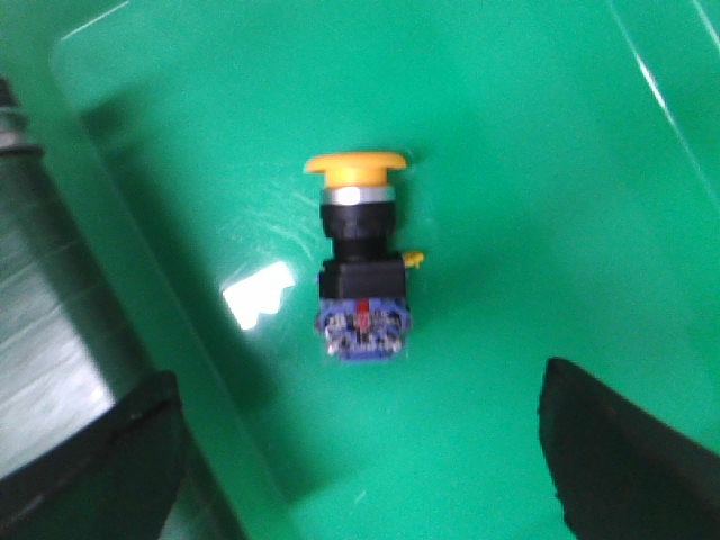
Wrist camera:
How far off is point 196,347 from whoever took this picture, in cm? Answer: 22.4cm
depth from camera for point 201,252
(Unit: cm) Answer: 23.0cm
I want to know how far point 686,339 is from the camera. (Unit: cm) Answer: 23.2cm
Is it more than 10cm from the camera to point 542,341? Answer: Yep
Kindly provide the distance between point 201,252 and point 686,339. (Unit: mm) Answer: 205mm
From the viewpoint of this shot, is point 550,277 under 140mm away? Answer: Nope
